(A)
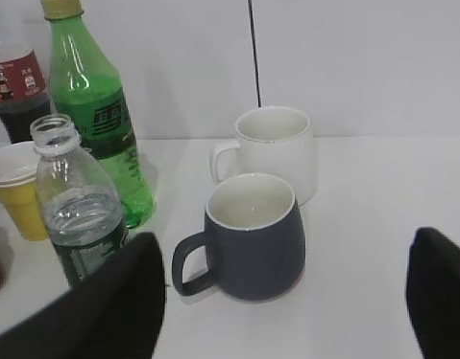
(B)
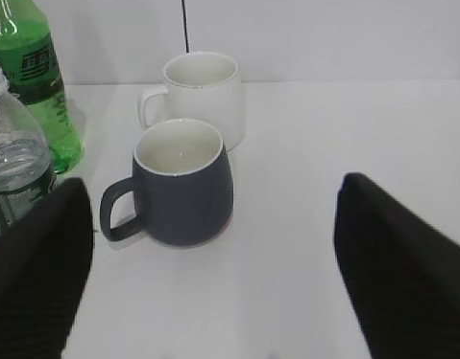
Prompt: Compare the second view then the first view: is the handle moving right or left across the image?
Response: right

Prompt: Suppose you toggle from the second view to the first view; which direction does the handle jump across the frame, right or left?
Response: right

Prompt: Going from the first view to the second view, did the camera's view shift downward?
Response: yes

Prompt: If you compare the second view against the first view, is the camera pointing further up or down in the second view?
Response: down

